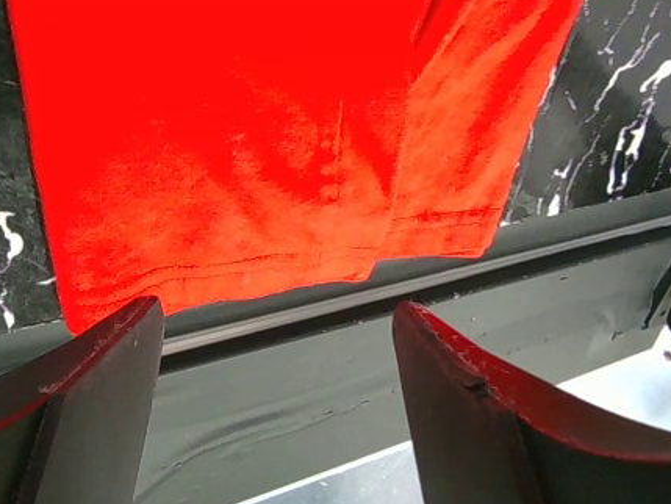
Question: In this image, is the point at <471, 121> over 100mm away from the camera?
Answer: yes

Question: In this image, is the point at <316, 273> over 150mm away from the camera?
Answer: yes

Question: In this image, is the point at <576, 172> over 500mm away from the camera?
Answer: no

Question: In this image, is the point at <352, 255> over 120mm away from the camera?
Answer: yes

